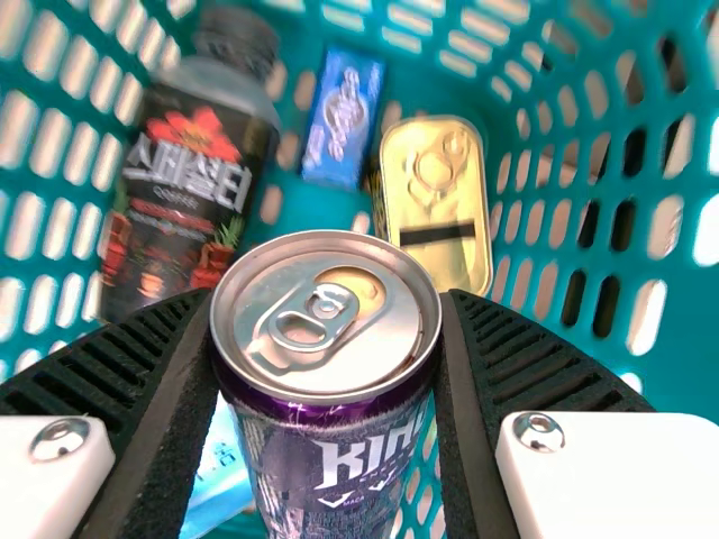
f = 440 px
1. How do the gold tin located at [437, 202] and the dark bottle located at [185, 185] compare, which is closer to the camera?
the dark bottle
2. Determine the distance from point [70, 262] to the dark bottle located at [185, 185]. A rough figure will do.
7 centimeters
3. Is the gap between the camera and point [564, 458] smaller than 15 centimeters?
yes
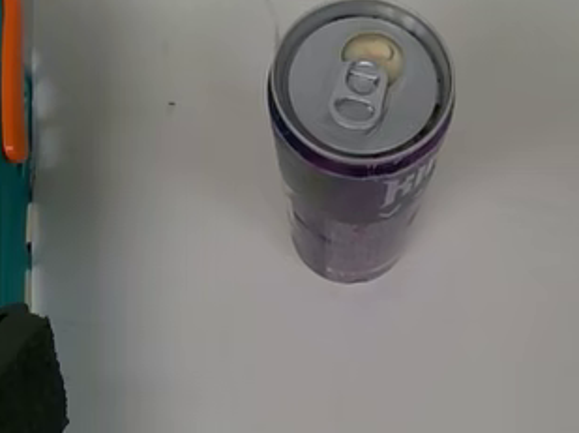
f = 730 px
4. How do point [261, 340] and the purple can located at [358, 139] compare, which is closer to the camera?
the purple can located at [358, 139]
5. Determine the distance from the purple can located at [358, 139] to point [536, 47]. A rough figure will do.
21 centimeters
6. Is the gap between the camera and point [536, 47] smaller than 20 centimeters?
no
